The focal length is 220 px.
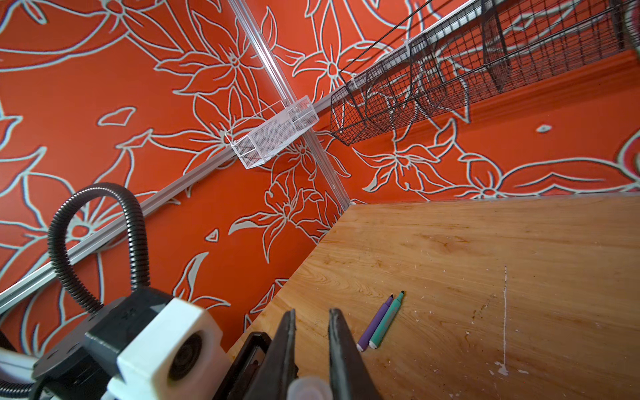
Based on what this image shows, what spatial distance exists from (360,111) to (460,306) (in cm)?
51.7

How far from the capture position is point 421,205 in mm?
682

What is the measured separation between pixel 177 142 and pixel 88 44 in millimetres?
271

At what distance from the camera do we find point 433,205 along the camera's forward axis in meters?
0.65

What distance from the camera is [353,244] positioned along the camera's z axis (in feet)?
2.33

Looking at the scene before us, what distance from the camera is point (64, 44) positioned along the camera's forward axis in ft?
1.67

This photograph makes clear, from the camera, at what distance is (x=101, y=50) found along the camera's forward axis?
1.792 feet

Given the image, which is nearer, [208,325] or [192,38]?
[208,325]

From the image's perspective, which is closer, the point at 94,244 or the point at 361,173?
the point at 94,244

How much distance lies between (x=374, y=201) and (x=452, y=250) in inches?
15.69

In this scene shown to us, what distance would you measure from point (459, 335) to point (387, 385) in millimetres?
137

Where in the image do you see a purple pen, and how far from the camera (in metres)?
(376, 323), 0.439 metres

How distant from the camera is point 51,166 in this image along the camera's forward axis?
484mm

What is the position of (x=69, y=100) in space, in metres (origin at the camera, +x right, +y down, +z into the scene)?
(-0.553, -0.198, 0.507)

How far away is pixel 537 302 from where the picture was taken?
33.9 centimetres

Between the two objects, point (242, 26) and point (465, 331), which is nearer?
point (465, 331)

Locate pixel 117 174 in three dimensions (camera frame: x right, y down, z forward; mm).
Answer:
(-479, -43, 549)

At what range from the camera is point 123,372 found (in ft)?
0.30
